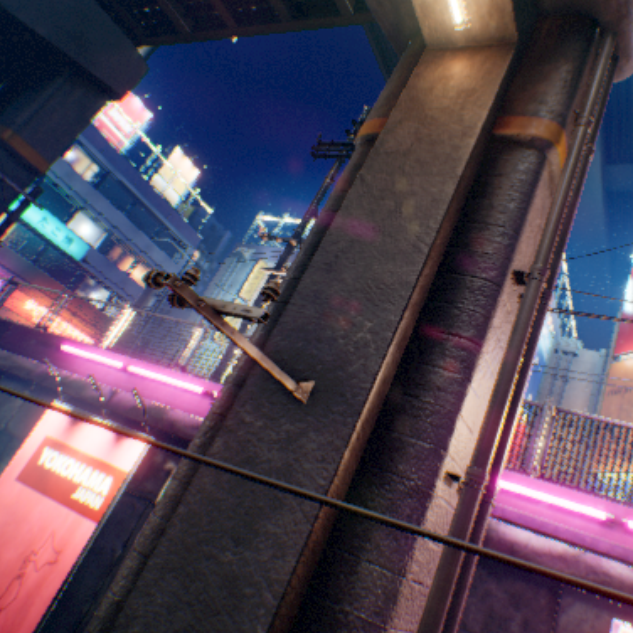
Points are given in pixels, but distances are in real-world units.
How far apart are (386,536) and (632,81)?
100 ft

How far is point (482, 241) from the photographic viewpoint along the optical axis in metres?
6.30

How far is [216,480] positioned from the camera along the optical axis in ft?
19.0

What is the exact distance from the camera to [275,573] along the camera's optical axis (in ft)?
16.4

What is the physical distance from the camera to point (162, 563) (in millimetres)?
5577

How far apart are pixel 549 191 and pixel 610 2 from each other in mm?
3102

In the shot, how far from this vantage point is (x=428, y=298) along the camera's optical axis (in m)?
6.21

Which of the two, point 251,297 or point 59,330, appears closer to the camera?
point 251,297

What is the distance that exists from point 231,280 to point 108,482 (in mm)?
23737

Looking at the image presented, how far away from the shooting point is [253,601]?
4948 millimetres

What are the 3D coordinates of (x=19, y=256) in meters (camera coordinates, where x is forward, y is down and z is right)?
(34.21, -3.61, -16.67)

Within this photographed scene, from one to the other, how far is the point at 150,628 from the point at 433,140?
6.26 m

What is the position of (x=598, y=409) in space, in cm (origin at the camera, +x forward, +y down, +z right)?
(1931, 356, 1084)

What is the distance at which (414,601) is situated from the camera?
528 cm

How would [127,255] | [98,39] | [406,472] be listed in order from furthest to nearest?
[127,255]
[98,39]
[406,472]

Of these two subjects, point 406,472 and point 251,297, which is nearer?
point 406,472

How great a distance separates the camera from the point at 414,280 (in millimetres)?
5960

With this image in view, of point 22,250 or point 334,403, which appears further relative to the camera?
point 22,250

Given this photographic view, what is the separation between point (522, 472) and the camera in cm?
771

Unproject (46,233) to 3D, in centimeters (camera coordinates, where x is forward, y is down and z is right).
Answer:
(3500, -513, -1565)

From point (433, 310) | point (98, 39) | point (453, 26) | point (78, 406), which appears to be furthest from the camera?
point (98, 39)

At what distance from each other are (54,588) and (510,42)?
10.3 m

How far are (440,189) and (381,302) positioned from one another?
1.73m
